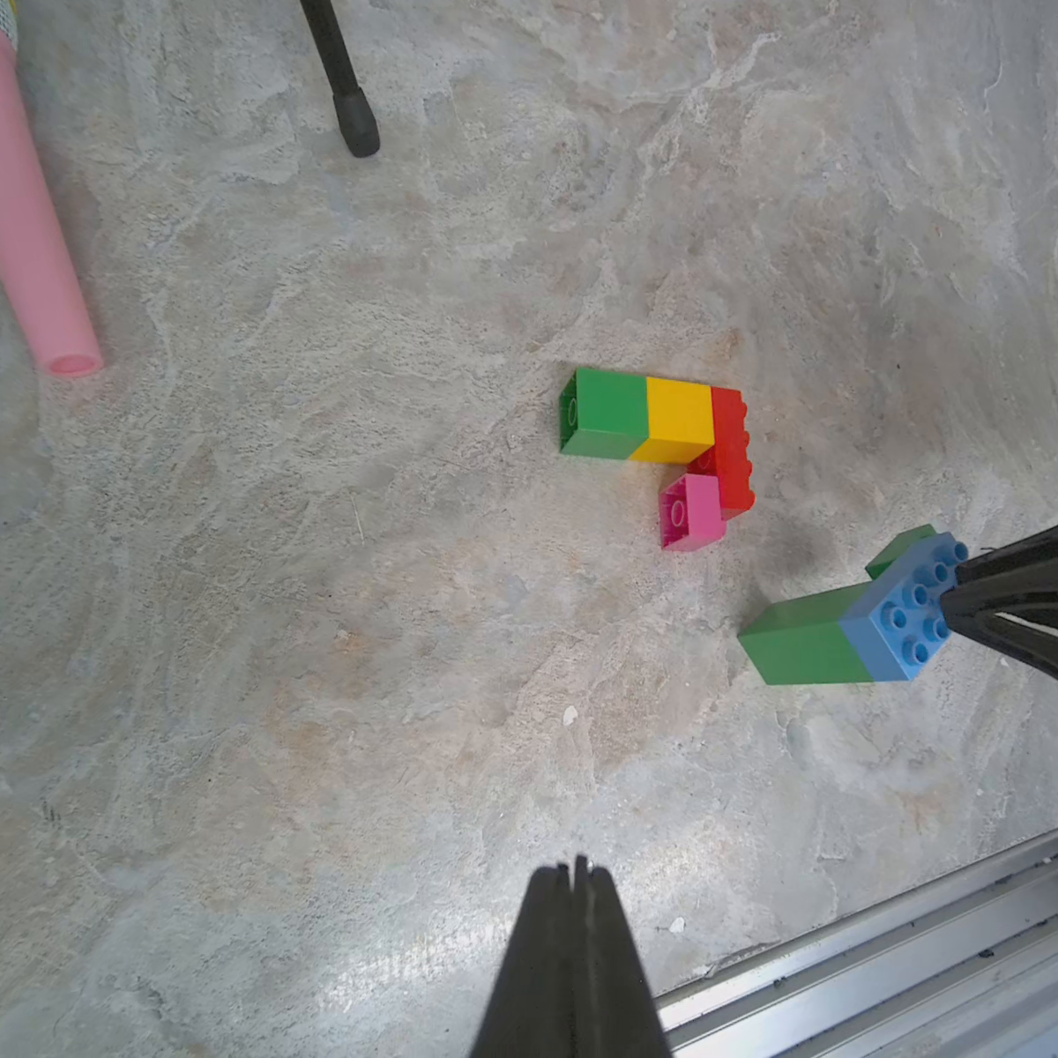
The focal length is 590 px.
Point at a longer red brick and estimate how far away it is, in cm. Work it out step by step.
Position in the image: (733, 448)
Opposite edges: (712, 389), (725, 519)
Apparent size = √((725 − 712)² + (519 − 389)²) = 131 px
Actual size ≈ 6.6 cm
Depth = focal length × actual size / apparent size = 590 × 6.6 / 131 = 29.7 cm
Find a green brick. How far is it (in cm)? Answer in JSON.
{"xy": [608, 411], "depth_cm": 29.3}
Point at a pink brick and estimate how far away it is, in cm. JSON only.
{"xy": [690, 510], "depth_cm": 29.9}
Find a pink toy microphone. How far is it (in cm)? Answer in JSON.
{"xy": [3, 201], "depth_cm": 23.2}
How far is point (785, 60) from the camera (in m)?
0.419
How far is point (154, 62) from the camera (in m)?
0.284
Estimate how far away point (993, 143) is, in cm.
47.5
